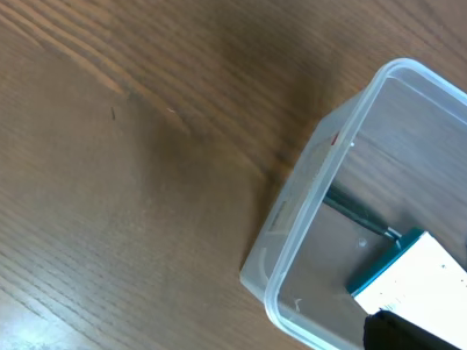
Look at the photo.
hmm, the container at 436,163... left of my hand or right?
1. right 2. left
1
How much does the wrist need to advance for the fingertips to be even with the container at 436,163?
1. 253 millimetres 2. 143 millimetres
1
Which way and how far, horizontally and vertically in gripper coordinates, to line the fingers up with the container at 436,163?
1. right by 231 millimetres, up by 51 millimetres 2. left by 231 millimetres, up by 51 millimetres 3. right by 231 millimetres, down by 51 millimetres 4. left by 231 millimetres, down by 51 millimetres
3
